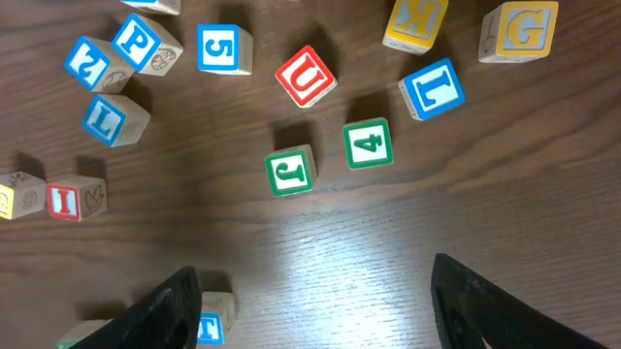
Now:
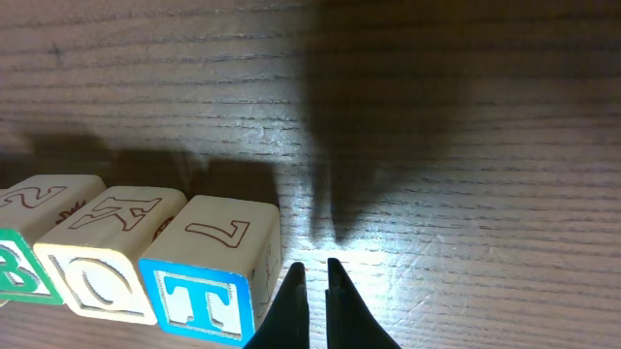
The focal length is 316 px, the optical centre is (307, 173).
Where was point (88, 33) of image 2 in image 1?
[135, 266]
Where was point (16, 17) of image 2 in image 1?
[115, 265]
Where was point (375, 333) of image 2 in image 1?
on the gripper
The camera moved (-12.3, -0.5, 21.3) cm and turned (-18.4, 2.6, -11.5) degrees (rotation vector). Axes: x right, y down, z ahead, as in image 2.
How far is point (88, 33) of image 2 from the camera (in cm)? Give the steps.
In image 1: (135, 266)
Lens distortion: small
Corrected for the turn = (135, 266) rotated by (18.4, -2.6, 11.5) degrees = (115, 126)
Shift in y = 126 − 33 = 93 px
Pixels from centre = 126 − 173 = -47 px
Depth = (focal length × move down − pixels from centre × move ahead) ÷ shift = (316 × (-0.5) − (-47) × 21.3) ÷ 93 = (-158 − (-1001.1)) ÷ 93 = 843.1 ÷ 93 = 9.1 cm
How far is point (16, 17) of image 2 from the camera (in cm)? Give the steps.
In image 1: (115, 265)
Lens distortion: small
Corrected for the turn = (115, 265) rotated by (18.4, -2.6, 11.5) degrees = (95, 121)
Shift in y = 121 − 17 = 104 px
Pixels from centre = 121 − 173 = -52 px
Depth = (focal length × move down − pixels from centre × move ahead) ÷ shift = (316 × (-0.5) − (-52) × 21.3) ÷ 104 = (-158 − (-1107.6)) ÷ 104 = 949.6 ÷ 104 = 9.1 cm
